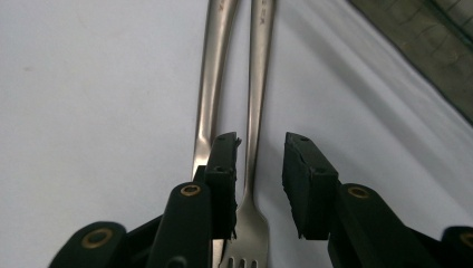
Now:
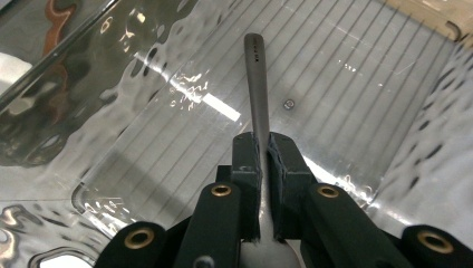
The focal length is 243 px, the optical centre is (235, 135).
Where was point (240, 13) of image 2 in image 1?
out of view
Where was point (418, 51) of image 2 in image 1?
out of view
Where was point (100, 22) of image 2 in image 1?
out of view
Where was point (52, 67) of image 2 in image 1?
out of view
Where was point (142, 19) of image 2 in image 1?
out of view
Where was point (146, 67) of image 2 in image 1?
out of view
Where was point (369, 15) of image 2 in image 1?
out of view
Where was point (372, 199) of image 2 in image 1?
out of view
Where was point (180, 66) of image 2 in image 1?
out of view
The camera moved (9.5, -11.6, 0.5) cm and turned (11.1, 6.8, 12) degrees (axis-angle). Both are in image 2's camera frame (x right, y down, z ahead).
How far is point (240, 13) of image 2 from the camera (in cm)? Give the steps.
Same point in image 1: out of view, so can't triangulate
Estimated depth ≈ 17.7 cm
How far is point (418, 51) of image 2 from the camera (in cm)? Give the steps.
Same point in image 1: out of view, so can't triangulate
Estimated depth ≈ 17.4 cm
